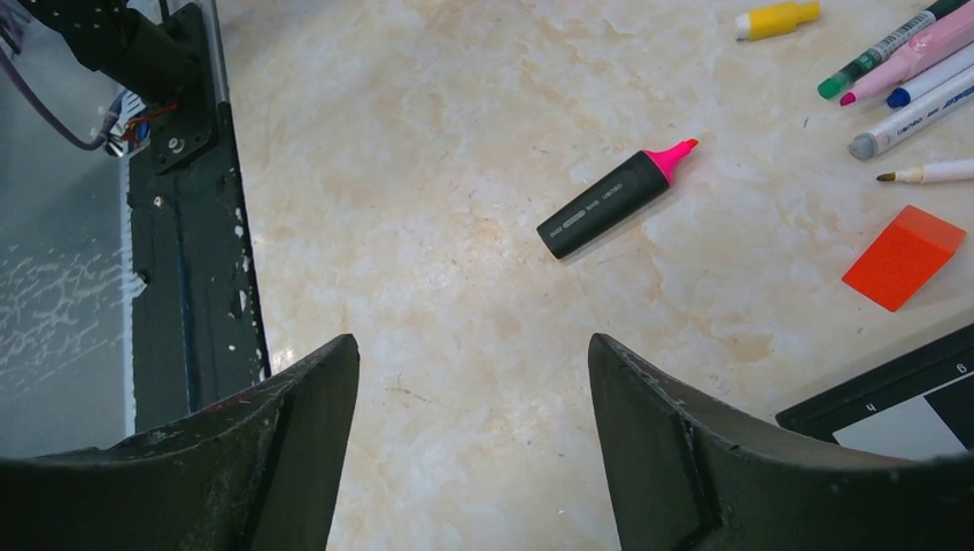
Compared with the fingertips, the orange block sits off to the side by 7 inches to the right.
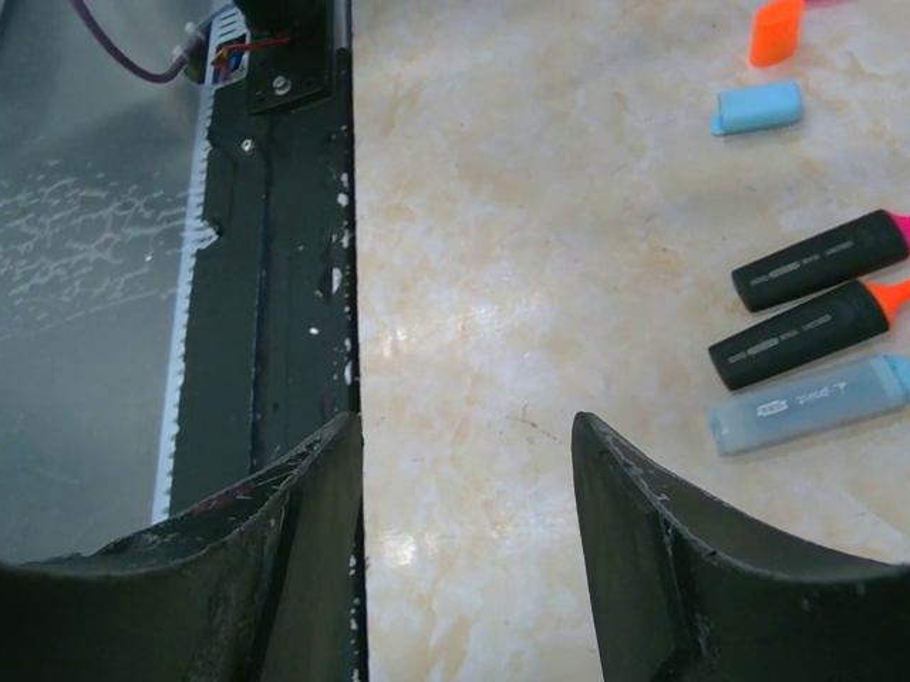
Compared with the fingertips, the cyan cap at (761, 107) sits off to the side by 6 inches to the right.
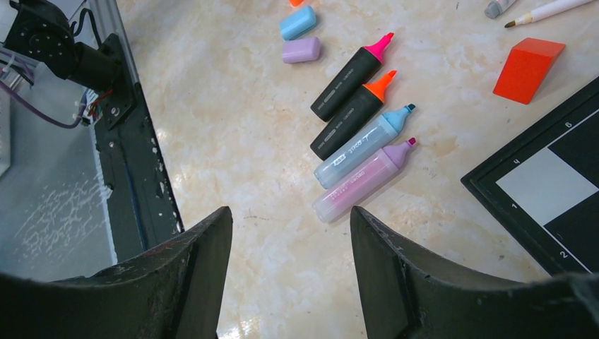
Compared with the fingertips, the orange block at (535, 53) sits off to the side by 6 inches to the right.
